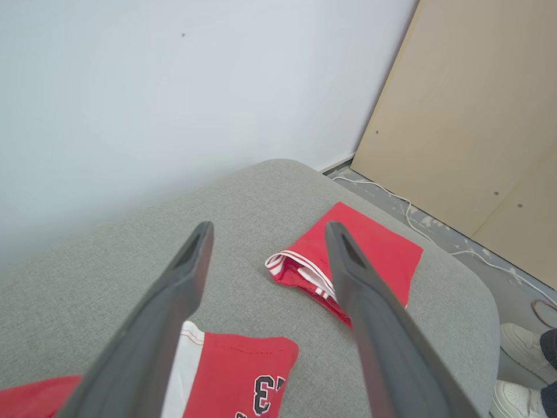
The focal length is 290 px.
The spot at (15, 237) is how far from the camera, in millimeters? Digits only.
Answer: 410
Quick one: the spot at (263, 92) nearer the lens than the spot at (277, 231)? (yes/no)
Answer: no
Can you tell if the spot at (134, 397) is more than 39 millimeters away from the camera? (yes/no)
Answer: yes
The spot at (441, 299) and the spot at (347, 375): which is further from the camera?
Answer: spot at (441, 299)
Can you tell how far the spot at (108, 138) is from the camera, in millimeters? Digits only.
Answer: 442
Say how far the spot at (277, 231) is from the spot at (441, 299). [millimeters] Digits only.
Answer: 251
